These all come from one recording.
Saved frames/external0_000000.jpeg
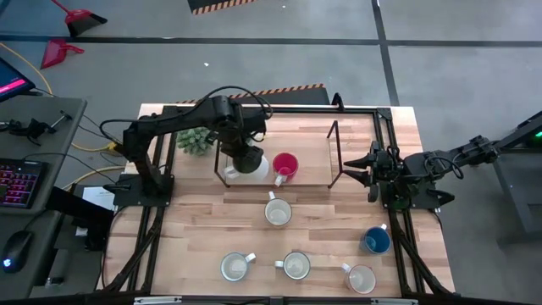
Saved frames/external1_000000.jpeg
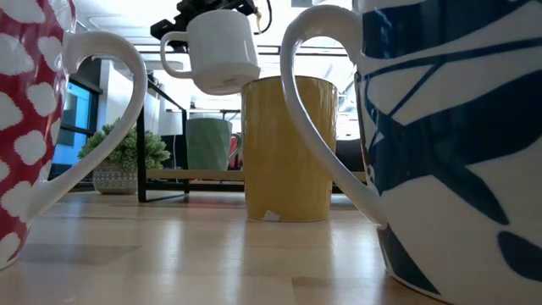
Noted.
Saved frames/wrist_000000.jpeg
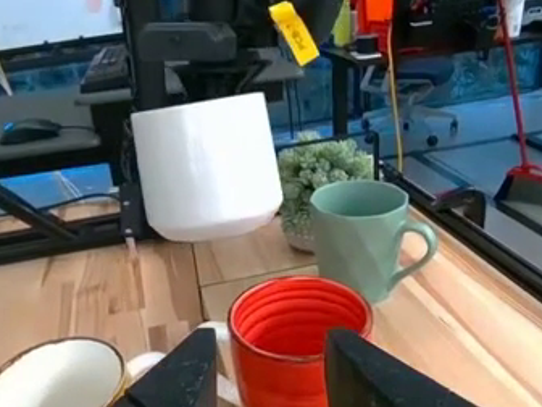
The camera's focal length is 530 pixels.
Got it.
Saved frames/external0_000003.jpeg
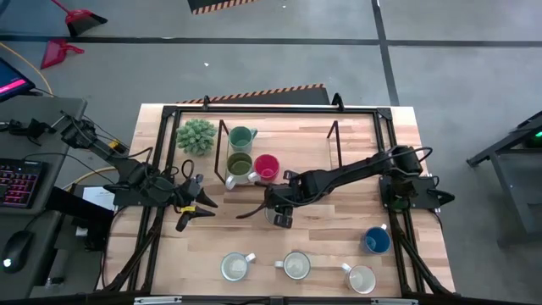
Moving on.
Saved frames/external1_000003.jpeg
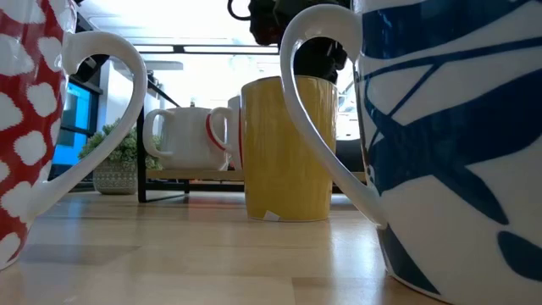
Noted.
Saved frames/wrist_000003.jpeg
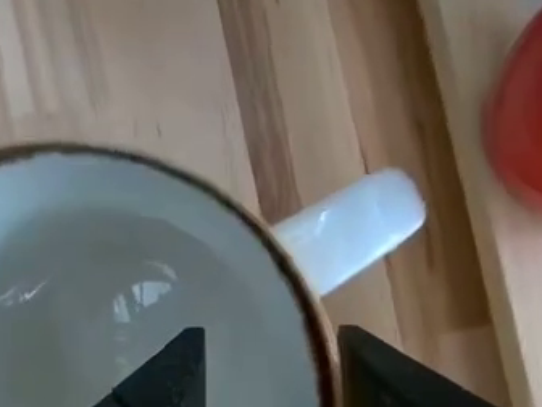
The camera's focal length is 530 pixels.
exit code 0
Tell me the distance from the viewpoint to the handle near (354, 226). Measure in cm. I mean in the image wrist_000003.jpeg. 10.1
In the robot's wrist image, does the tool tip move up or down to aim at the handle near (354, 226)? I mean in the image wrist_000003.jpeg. up
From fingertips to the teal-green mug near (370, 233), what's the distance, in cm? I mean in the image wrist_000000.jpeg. 35.9
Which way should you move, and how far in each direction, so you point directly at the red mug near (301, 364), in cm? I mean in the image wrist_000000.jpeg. 3.0 to the right, 9.7 down
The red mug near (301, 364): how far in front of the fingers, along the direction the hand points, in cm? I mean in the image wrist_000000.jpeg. 15.1
